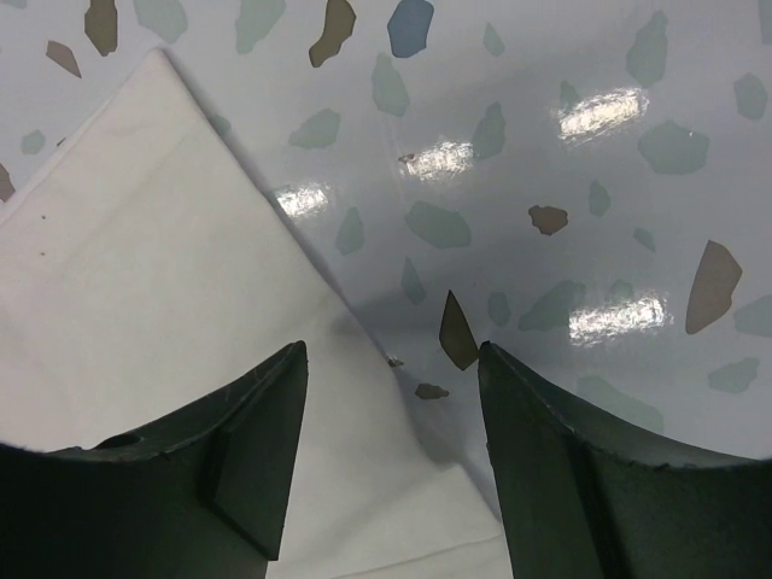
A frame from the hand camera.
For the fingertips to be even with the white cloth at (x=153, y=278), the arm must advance 0.032 meters.
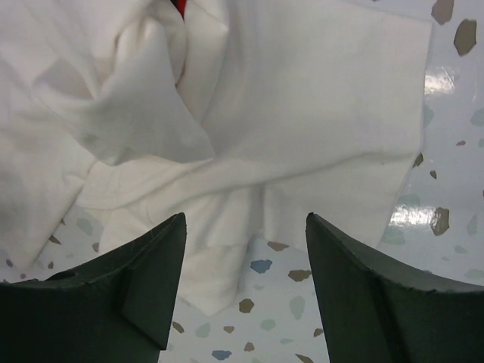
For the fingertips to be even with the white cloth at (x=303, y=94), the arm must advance 0.102 meters.
